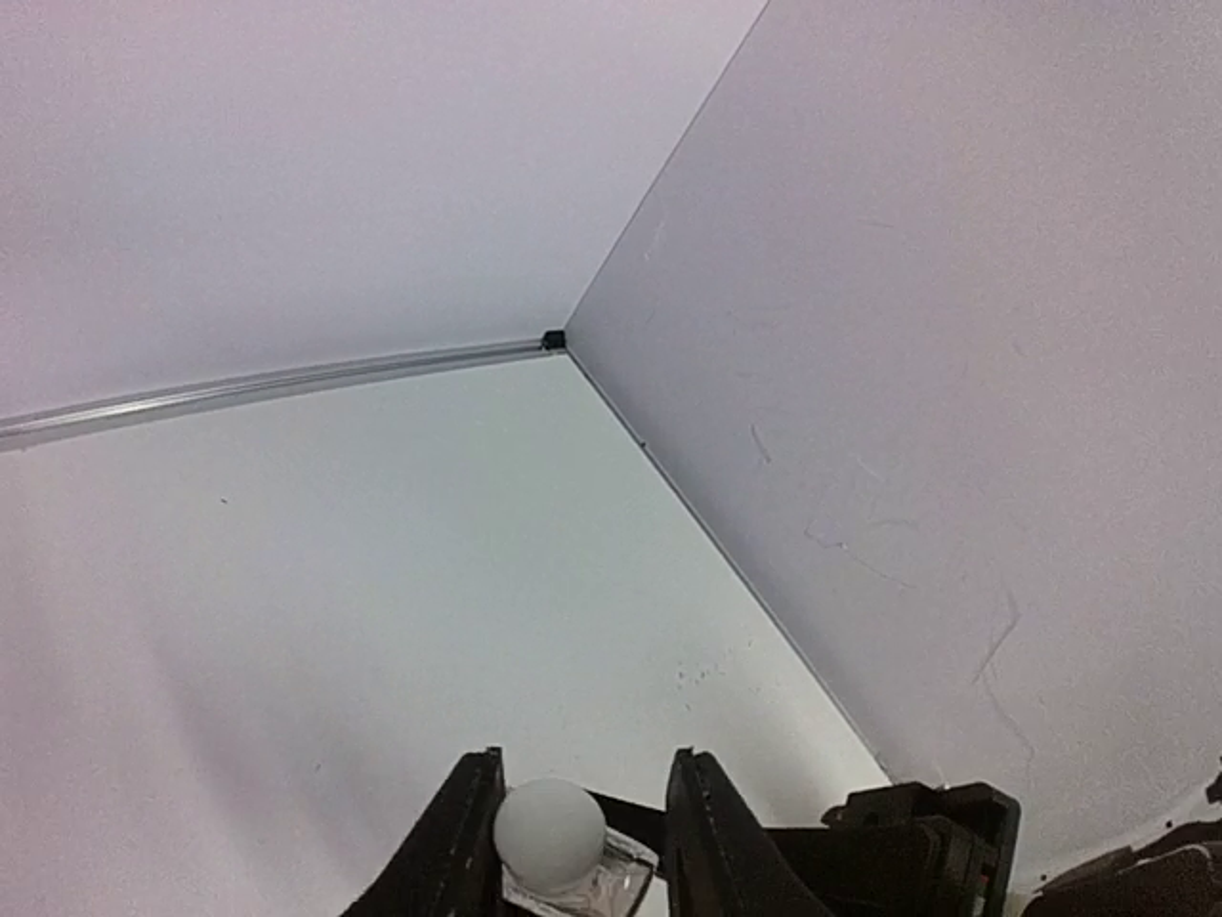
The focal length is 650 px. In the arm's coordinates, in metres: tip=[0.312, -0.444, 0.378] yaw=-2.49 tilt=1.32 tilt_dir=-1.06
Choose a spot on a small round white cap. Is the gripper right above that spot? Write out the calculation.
Small round white cap: at (550, 831)
Where the gripper would land: (310, 911)
Gap right in the picture: about -0.010 m (measured in the arm's xy plane; from this camera angle, the point appears right of the landing spot)
Gap up in the picture: about -0.012 m (measured in the arm's xy plane; from this camera angle, the point appears above the landing spot)
Picture right, in the arm's axes = (cos(yaw), sin(yaw)) = (cos(-2.49), sin(-2.49)) = (-0.795, -0.606)
Picture up, in the arm's axes = (-sin(yaw), cos(yaw)) = (0.606, -0.795)
Move = gap right * picture right + gap up * picture up = -0.010 * (-0.795, -0.606) + (-0.012) * (0.606, -0.795) = (0.001, 0.016) m
New position = tip + move = (0.312, -0.444) + (0.001, 0.016) = (0.313, -0.428) m
Distance to move = sqrt(0.001^2 + 0.016^2) = 0.016 m
Lined up (within 0.02 m)? 0.016 < 0.02, so yes
